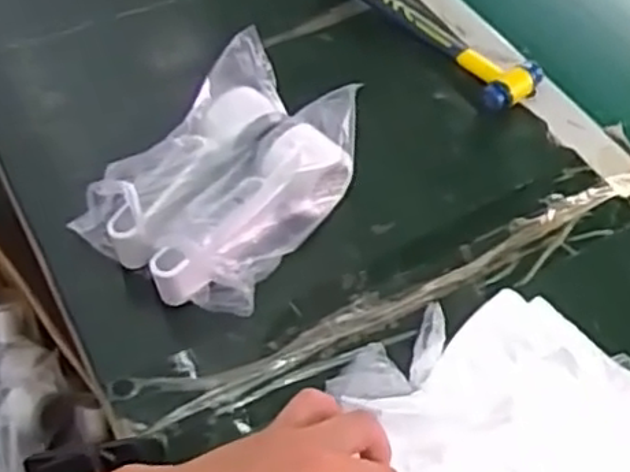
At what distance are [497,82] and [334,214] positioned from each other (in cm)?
18.6

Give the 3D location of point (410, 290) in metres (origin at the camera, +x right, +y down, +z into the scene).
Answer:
(0.067, 0.038, 0.576)

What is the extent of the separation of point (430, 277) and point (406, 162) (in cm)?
11.6

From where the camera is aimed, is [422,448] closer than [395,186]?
Yes

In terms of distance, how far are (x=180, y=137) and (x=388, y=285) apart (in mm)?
183

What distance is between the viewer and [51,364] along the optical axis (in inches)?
37.92

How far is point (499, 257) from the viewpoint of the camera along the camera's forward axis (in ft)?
1.931

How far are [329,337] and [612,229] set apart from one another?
8.79 inches

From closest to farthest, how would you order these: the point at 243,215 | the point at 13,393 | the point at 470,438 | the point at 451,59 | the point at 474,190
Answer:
1. the point at 470,438
2. the point at 243,215
3. the point at 474,190
4. the point at 451,59
5. the point at 13,393

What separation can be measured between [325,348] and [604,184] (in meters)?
0.260

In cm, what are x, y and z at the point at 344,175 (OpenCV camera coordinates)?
(2.2, -4.5, 61.0)

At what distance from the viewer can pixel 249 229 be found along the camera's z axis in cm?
54.0

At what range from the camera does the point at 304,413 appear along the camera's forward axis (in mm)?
422

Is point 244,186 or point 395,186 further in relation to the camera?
point 395,186

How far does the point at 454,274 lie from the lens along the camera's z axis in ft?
1.910

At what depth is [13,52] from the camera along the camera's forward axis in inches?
29.84

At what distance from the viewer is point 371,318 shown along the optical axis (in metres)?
0.562

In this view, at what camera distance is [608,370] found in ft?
1.571

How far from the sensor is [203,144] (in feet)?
1.977

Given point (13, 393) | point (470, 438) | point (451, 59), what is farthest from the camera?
point (13, 393)

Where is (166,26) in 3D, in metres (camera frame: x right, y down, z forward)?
(-0.138, -0.195, 0.774)

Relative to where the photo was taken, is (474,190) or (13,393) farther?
(13,393)

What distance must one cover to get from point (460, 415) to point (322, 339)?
134 mm
